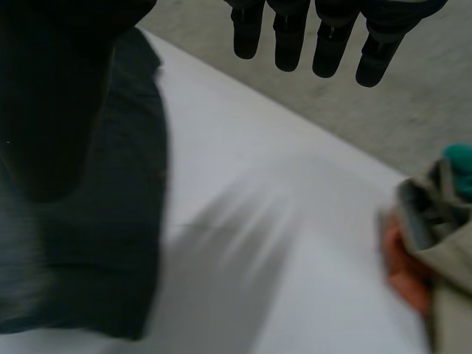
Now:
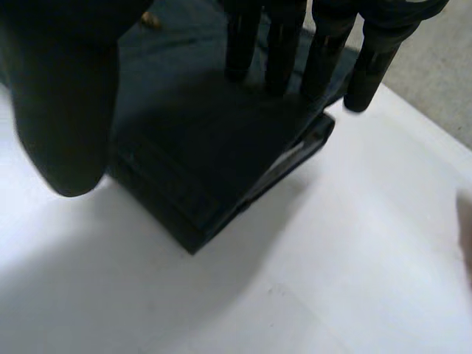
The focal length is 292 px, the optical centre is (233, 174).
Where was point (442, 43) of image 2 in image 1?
[349, 89]
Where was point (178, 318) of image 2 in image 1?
[176, 336]
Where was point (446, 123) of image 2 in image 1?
[367, 149]
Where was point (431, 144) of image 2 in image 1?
[355, 170]
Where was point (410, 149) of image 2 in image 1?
[336, 179]
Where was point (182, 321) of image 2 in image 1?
[178, 338]
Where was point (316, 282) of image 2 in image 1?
[265, 298]
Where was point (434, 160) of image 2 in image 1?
[357, 184]
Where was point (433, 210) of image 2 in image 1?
[354, 227]
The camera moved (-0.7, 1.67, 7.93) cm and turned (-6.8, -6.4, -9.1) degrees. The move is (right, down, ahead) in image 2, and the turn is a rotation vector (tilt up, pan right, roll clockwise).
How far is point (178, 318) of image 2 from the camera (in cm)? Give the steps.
Match in image 1: (176, 336)
Lens distortion: small
Corrected for the turn = (176, 336) rotated by (6.8, 6.4, 9.1) degrees = (191, 283)
Disparity in y = 283 - 318 = -35 px
Pixels from centre = 283 - 174 = 109 px
Depth = (focal length * move down - pixels from centre * move ahead) / disparity = (292 * 1.67 - 109 * 7.93) / (-35) = (487.64 - 864.37) / (-35) = -376.73 / (-35) = 10.8 cm
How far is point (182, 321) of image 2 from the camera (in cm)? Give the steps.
Match in image 1: (178, 338)
Lens distortion: small
Corrected for the turn = (178, 338) rotated by (6.8, 6.4, 9.1) degrees = (192, 285)
Disparity in y = 285 - 321 = -36 px
Pixels from centre = 285 - 174 = 111 px
Depth = (focal length * move down - pixels from centre * move ahead) / disparity = (292 * 1.67 - 111 * 7.93) / (-36) = (487.64 - 880.23) / (-36) = -392.59 / (-36) = 10.9 cm
